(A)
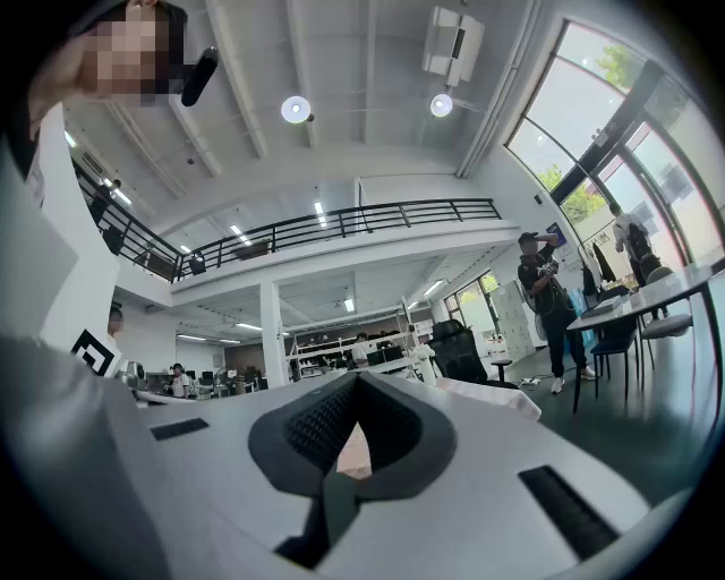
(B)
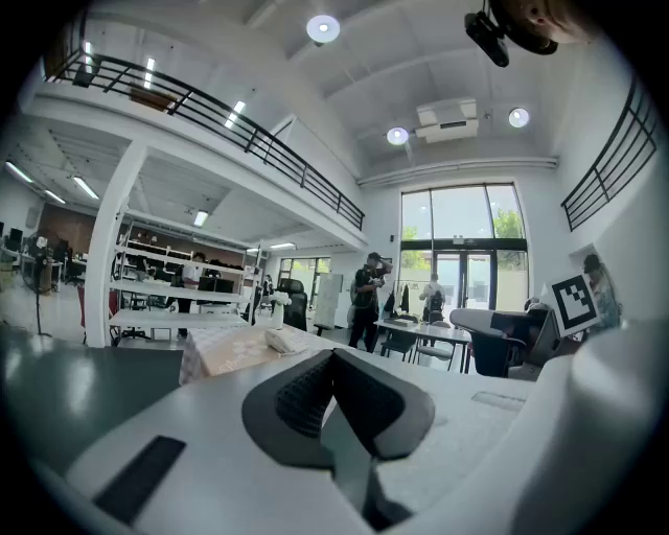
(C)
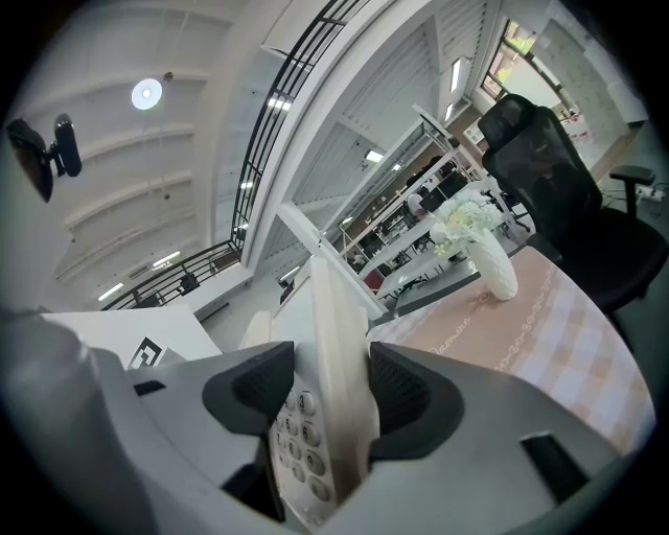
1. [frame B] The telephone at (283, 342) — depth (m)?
Approximately 0.69 m.
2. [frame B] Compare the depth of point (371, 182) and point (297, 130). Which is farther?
Point (371, 182).
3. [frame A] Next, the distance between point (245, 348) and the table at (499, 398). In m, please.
Approximately 7.44 m.
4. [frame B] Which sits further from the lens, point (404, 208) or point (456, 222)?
Point (404, 208).
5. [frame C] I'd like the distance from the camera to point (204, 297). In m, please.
Approximately 2.96 m.
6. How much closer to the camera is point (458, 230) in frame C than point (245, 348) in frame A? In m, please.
5.44 m.
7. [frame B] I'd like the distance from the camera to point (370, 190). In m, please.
Approximately 5.19 m.
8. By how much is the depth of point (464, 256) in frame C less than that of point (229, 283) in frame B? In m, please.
0.66 m.
